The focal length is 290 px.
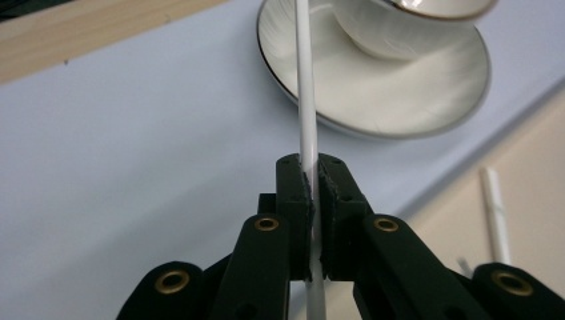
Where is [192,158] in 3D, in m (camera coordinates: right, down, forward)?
(-0.064, -0.002, 0.204)

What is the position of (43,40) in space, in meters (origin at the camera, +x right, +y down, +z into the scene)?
(-0.195, -0.098, 0.234)

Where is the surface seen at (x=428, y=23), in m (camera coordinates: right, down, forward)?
(0.088, -0.083, 0.174)

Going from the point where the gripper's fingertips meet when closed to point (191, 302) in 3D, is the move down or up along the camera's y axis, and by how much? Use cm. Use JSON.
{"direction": "down", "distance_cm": 1.7}

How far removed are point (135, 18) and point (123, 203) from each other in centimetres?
16.7

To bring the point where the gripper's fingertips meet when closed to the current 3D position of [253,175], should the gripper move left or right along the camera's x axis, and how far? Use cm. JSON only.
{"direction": "left", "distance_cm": 3.0}

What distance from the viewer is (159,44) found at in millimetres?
242

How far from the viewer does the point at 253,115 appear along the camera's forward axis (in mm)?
222

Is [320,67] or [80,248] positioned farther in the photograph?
[320,67]

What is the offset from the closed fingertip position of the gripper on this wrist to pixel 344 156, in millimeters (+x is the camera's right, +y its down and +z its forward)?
(36, -10, 100)

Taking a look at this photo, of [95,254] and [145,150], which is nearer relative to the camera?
[95,254]

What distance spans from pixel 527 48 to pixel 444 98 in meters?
0.139

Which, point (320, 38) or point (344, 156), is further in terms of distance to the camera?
point (320, 38)

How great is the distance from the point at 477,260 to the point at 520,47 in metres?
0.225

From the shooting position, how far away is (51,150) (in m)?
0.198

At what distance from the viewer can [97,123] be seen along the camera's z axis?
0.209 meters

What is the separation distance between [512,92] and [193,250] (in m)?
0.294

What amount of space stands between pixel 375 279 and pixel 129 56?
0.823ft

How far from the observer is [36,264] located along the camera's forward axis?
0.554 feet

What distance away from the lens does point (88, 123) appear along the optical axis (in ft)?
0.684

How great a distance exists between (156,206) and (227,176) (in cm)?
4.9

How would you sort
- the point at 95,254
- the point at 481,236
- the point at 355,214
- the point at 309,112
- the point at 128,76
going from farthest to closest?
the point at 128,76
the point at 481,236
the point at 95,254
the point at 309,112
the point at 355,214

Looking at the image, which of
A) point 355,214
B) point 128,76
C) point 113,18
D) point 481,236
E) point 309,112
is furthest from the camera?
point 113,18

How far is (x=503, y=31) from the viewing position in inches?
11.36

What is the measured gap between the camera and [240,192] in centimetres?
19.7

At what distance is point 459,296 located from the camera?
48 millimetres

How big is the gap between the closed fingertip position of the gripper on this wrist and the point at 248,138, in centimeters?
10.8
